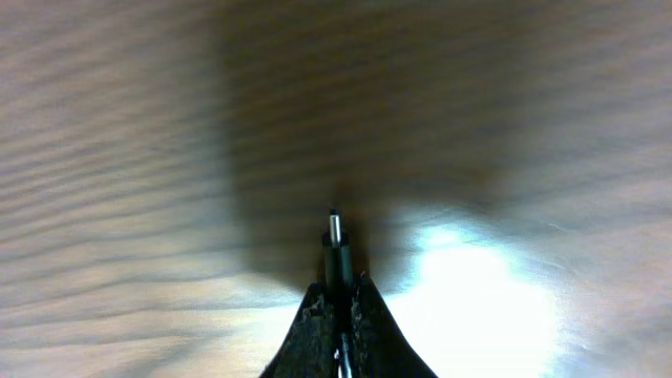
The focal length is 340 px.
The surface at <581, 149> sits 0.075 m from the camera.
Between the surface at <56, 297> and the surface at <327, 93>, the nearer to the camera turns out to be the surface at <327, 93>.
Measured point to point, the surface at <254, 65> and the surface at <292, 328> are 0.058 m apart.
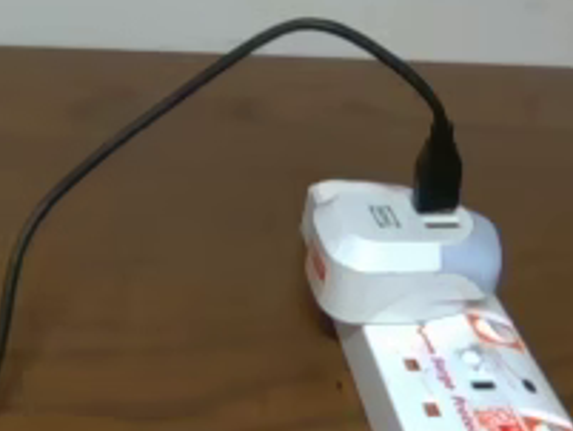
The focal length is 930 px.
The surface at <115, 418> sits 0.327 m from the camera.
Between the surface at <4, 52> and the surface at <155, 215>, the nearer to the camera turns out to be the surface at <155, 215>.
Measured point to point, the surface at <115, 418> and the surface at <255, 84> are 0.297 m apart.
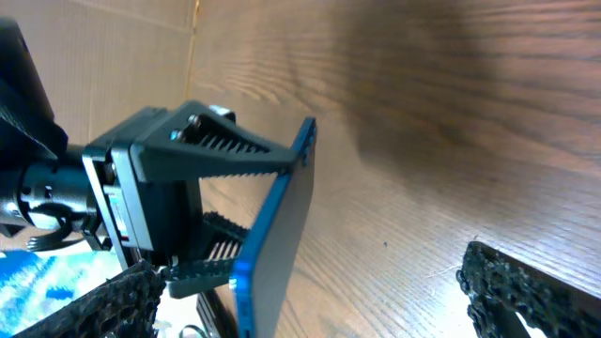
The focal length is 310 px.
The surface at <255, 290> sits 0.116 m from the camera.
Between the surface at <313, 32> and the surface at <579, 181>, the nearer to the camera turns out to be the surface at <579, 181>.
Measured point to point, the surface at <246, 114> and the surface at <313, 32> are 0.193 m apart.
